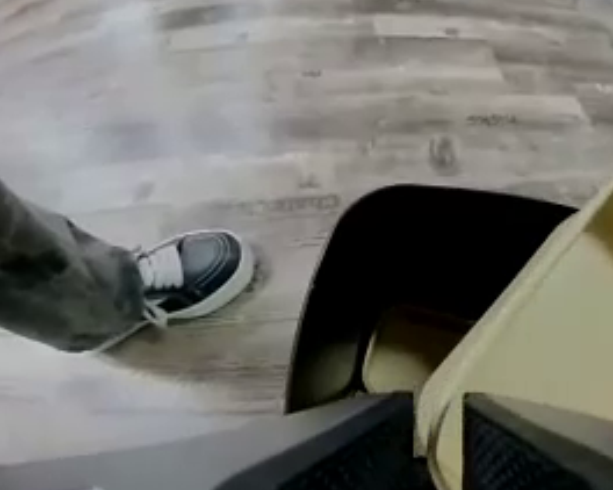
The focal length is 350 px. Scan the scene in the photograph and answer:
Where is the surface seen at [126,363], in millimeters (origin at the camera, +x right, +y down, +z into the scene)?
(-261, 165, 502)

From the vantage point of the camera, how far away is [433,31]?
0.71 meters

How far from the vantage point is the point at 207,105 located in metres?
0.68

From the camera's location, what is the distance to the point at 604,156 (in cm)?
49.6

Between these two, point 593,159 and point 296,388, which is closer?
point 296,388

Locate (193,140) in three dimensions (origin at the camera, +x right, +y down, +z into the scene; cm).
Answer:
(-21.1, -18.5, 64.9)

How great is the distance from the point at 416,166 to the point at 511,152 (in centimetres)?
18.5

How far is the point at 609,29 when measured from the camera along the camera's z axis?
2.178 feet

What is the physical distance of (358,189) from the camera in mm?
551

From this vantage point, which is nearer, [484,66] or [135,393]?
[135,393]

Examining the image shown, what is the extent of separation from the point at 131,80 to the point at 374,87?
549 mm

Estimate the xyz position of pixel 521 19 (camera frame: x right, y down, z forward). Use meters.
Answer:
(0.532, -0.618, 0.704)

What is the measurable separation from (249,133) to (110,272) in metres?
0.34

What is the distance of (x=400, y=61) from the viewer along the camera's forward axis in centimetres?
66.8

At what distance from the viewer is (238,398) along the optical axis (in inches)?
17.98

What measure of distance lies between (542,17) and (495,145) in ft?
1.86

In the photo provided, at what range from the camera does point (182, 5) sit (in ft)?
2.90

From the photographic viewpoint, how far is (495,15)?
720 millimetres

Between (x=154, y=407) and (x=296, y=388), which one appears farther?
(x=154, y=407)

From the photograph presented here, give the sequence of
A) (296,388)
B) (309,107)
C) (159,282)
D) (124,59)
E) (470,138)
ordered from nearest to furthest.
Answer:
1. (296,388)
2. (159,282)
3. (470,138)
4. (309,107)
5. (124,59)

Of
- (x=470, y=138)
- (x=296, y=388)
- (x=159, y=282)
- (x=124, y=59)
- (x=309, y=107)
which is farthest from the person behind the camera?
(x=124, y=59)

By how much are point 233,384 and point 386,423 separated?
0.41 metres

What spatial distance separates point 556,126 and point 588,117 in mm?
103
